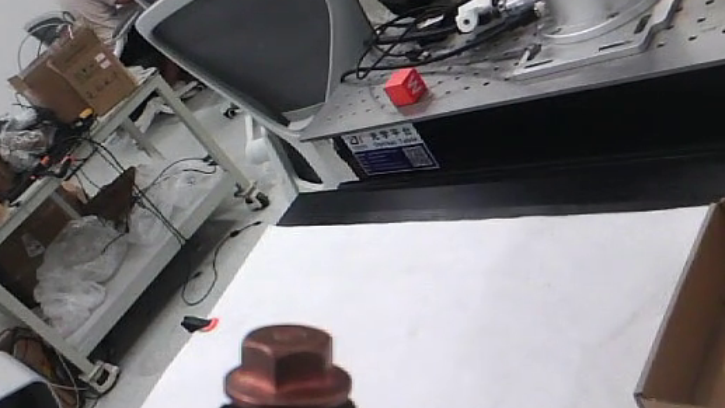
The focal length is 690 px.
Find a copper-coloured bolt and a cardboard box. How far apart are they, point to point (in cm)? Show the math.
Copper-coloured bolt: pixel (286, 372), depth ≈ 10.0 cm
Cardboard box: pixel (82, 68), depth ≈ 205.9 cm
Gap in the image plane ≈ 80.4 cm
Depth gap = 205.9 - 10.0 = 195.9 cm
Distance = √(gap in the image plane² + depth gap²) = √(80.4² + 195.9²) = 211.8 cm
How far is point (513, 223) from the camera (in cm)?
62.0
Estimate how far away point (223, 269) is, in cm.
224.5
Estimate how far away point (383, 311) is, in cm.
63.6
